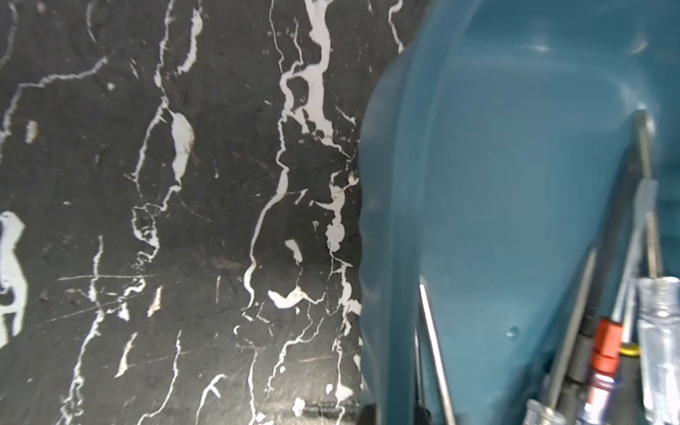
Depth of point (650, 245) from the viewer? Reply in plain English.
13.8 cm, roughly.
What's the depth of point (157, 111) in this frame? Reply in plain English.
16.6 cm, roughly.
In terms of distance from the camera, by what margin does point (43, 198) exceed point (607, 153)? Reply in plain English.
Point (43, 198) is farther by 2.3 cm.
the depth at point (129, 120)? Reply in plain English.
Depth: 16.6 cm.
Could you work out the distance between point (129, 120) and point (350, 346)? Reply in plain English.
That's roughly 13.1 cm.
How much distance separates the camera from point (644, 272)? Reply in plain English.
13.9 cm from the camera.
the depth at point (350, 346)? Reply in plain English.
It's about 16.9 cm away.
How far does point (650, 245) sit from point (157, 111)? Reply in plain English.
I'd say 22.1 cm.
